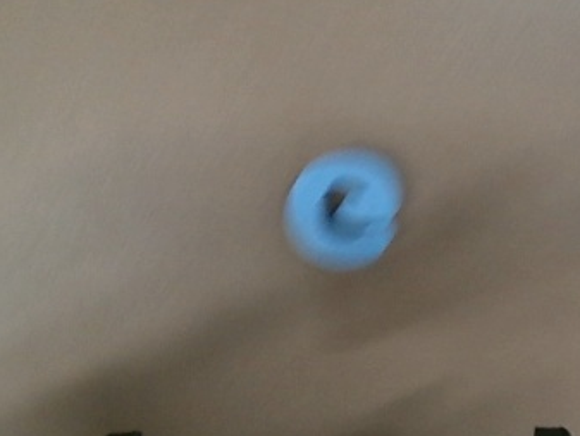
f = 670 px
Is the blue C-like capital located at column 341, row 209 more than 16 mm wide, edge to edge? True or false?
True.
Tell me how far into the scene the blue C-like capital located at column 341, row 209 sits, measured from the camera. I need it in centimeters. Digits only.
19.3
